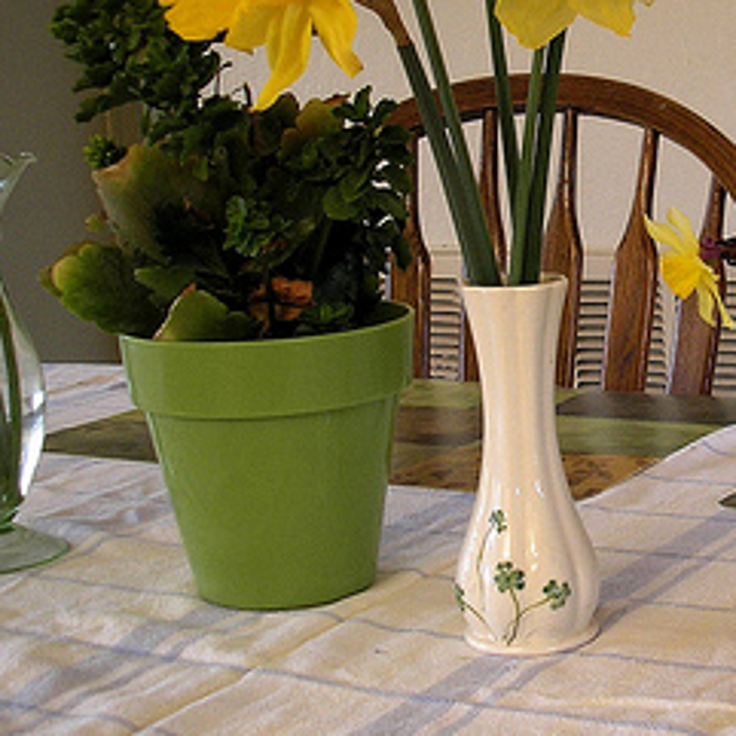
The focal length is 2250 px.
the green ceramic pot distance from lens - 1.135m
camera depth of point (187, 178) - 1.136m
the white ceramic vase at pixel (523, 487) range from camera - 1.099m
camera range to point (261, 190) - 1.147m
